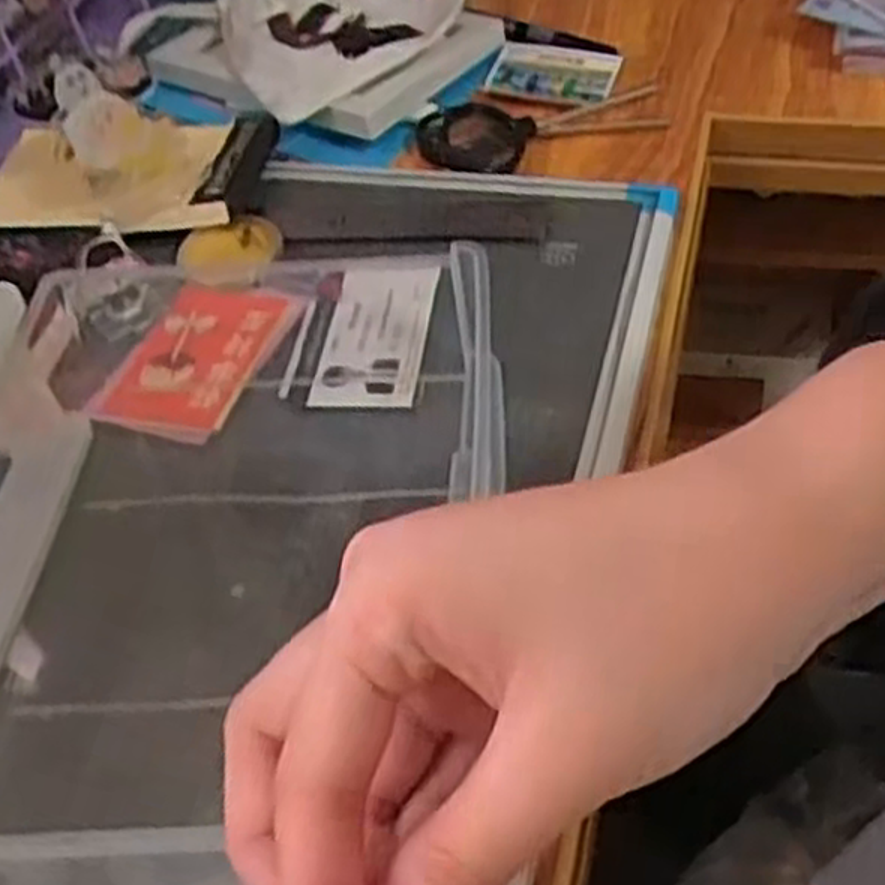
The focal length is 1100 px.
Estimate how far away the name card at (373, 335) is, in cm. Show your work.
Edge pixels: (389, 260), (358, 410)
Physical size ≈ 6.5 cm
Size in pixels = √((389 - 358)² + (410 - 260)²) = 153 px
Distance = focal length × physical size / size in pixels = 1100 × 6.5 / 153 = 46.7 cm
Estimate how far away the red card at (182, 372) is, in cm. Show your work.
Edge pixels: (88, 414), (304, 300)
Physical size ≈ 10.3 cm
Size in pixels = √((304 - 88)² + (414 - 300)²) = 244 px
Distance = focal length × physical size / size in pixels = 1100 × 10.3 / 244 = 46.4 cm
